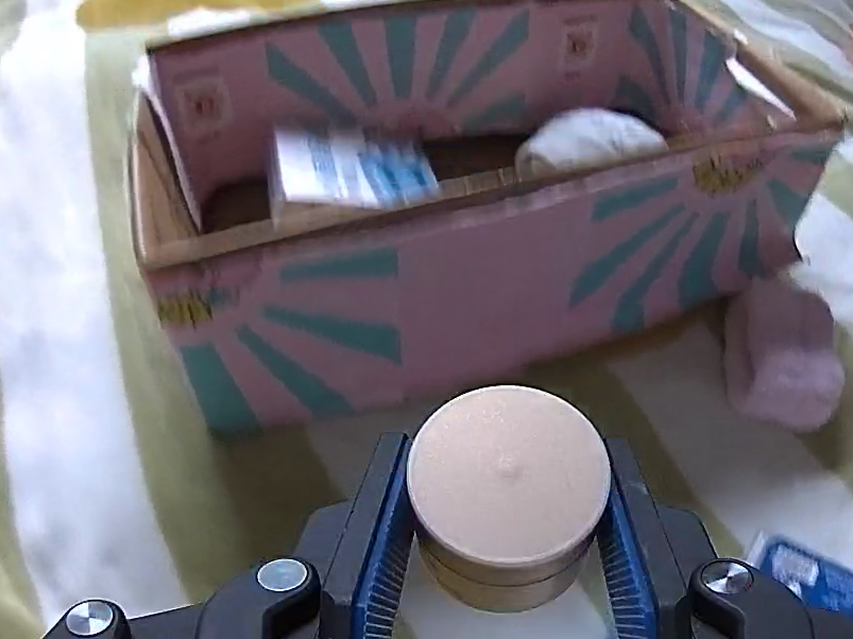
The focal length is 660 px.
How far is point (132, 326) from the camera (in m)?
0.272
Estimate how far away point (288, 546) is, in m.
0.226
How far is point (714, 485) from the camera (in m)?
0.278
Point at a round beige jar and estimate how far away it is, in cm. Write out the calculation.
Pixel: (505, 494)
Opposite edges: (405, 467), (596, 527)
Span in the image = sqrt((596 - 405)**2 + (527 - 467)**2) = 200 px
Real span ~ 3.0 cm
Depth = focal length * real span / span in the image = 660 * 3.0 / 200 = 9.9 cm
